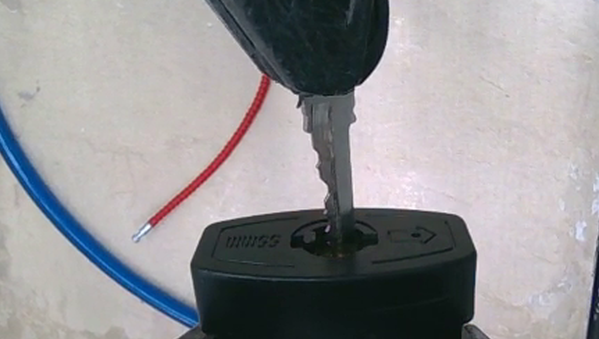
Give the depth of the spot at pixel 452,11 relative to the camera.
Around 0.34 m.
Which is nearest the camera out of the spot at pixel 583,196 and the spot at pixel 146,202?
The spot at pixel 583,196.
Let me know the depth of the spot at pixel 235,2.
Around 0.10 m.
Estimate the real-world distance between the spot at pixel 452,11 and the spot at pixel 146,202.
Around 0.23 m.
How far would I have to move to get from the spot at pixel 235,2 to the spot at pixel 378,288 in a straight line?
Around 0.06 m.
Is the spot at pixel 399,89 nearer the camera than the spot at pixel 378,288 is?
No.
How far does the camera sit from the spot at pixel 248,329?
Around 0.12 m.
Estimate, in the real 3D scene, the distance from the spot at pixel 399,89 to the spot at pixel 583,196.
Around 0.13 m.
